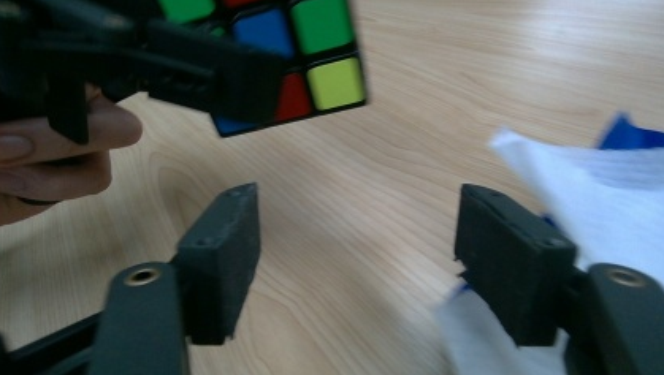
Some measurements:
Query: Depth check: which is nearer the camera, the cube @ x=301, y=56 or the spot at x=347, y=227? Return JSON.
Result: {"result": "cube @ x=301, y=56"}
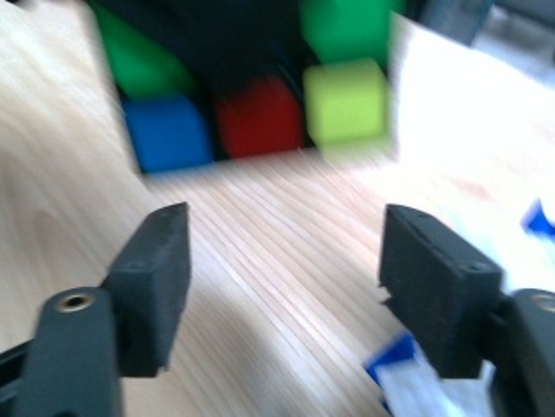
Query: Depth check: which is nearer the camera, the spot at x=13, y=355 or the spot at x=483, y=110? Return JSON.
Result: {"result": "spot at x=13, y=355"}
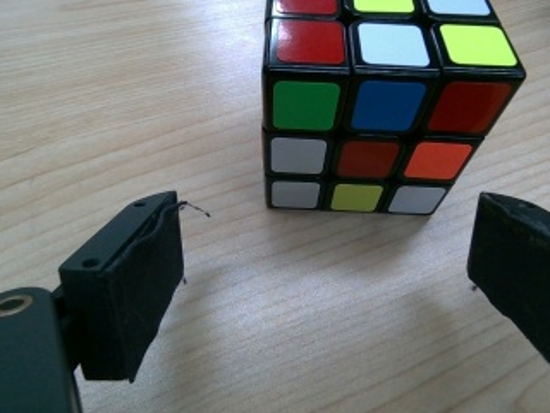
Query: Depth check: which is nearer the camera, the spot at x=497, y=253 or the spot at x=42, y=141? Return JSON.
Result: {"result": "spot at x=497, y=253"}
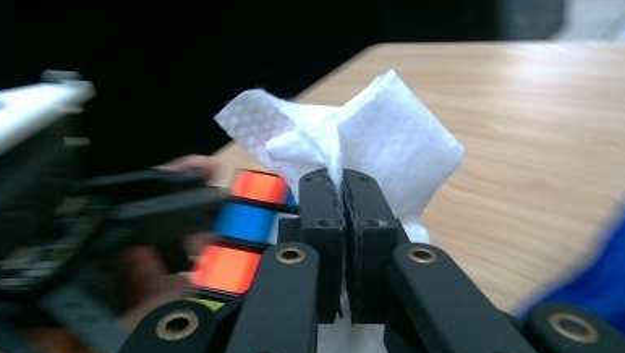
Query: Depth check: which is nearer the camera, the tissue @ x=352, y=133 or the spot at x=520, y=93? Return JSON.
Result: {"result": "tissue @ x=352, y=133"}
